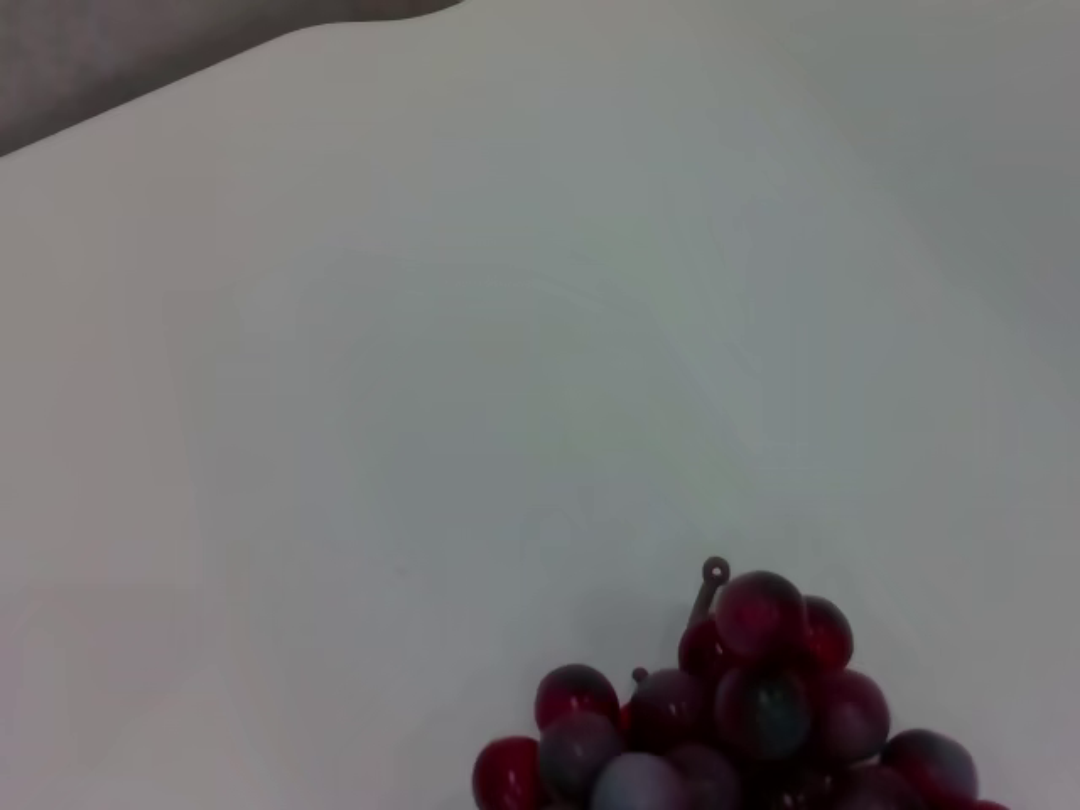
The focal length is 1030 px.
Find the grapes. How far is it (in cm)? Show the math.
Pixel: (743, 718)
Edge pixels: (714, 714), (812, 714)
Span in pixels = 812 − 714 = 98 px
Physical span ≈ 1.7 cm
Distance = focal length × physical span ÷ span in pixels = 1030 × 1.7 ÷ 98 = 17.9 cm
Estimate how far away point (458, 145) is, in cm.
33.4
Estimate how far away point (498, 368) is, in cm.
29.7
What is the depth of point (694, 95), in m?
0.338
